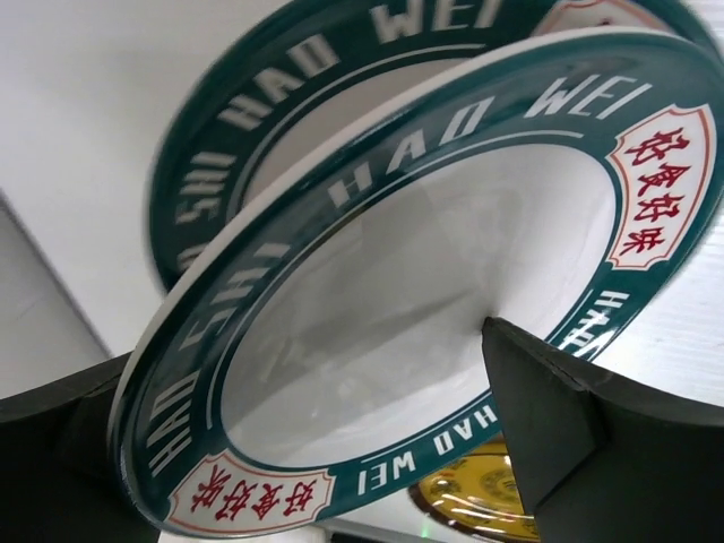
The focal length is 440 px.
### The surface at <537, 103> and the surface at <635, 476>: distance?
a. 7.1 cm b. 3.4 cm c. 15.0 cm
a

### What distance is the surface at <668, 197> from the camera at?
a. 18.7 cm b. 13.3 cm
b

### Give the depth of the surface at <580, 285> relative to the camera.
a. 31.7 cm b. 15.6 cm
b

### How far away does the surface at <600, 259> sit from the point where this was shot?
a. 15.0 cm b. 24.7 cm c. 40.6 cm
a

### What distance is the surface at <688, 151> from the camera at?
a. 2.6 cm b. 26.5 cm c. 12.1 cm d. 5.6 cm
c

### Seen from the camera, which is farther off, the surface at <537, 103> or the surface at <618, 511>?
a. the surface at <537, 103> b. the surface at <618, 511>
a

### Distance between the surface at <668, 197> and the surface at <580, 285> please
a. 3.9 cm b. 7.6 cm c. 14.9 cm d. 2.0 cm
a

